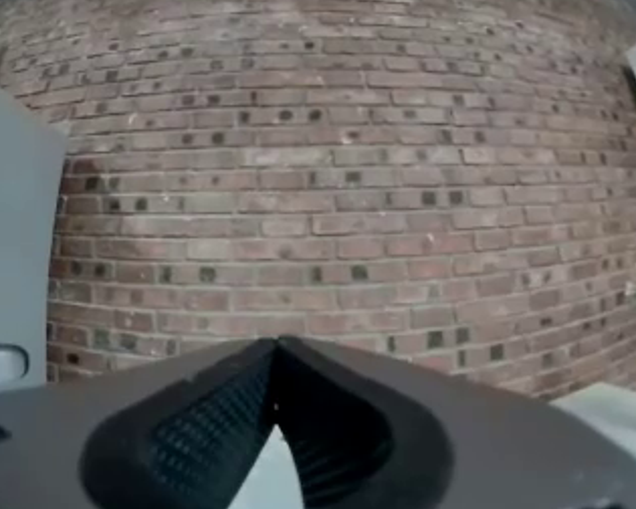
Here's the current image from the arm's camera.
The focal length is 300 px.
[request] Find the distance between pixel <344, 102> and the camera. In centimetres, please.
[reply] 75.5 centimetres
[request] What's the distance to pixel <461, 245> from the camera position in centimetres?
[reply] 76.9 centimetres
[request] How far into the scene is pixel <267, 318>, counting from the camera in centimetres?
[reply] 71.8 centimetres
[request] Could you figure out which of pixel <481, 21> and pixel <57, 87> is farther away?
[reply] pixel <481, 21>
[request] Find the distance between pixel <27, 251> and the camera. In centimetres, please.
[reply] 51.7 centimetres
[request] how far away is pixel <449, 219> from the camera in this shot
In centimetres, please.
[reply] 76.9 centimetres
